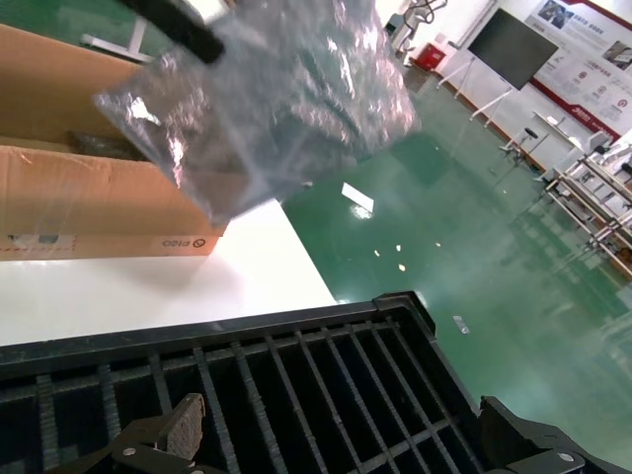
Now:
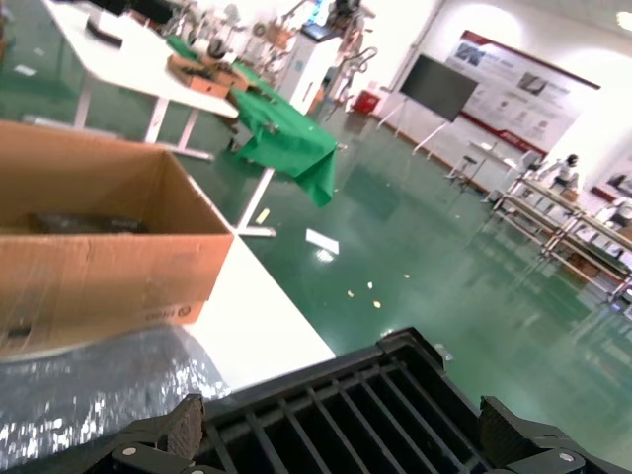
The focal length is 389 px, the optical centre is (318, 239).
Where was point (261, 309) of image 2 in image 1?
[274, 252]
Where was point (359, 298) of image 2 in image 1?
[385, 259]
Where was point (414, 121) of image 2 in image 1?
[477, 84]
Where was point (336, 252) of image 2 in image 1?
[370, 210]
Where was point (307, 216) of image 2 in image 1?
[347, 171]
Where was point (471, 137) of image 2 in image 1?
[537, 109]
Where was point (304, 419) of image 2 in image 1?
[287, 356]
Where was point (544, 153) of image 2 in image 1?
[616, 136]
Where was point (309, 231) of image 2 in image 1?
[346, 186]
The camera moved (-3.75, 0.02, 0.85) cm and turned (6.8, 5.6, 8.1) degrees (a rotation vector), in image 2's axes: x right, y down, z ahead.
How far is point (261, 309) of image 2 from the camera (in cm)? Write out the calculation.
In image 1: (274, 252)
Lens distortion: small
With the camera's turn undone = (274, 252) rotated by (-6.8, -5.6, -8.1) degrees = (240, 308)
Parallax in x = 240 - 261 = -21 px
Pixels from centre = 240 - 318 = -78 px
Depth = (focal length * move right - pixels from centre * move ahead) / parallax = (389 * (-3.75) - (-78) * 0.85) / (-21) = (-1458.75 - (-66.3)) / (-21) = -1392.45 / (-21) = 66.3 cm
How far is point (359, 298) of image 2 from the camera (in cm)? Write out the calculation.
In image 1: (385, 259)
Lens distortion: small
With the camera's turn undone = (385, 259) rotated by (-6.8, -5.6, -8.1) degrees = (352, 298)
Parallax in x = 352 - 359 = -7 px, too small to triangulate
Depth by eye ~ 230.5 cm
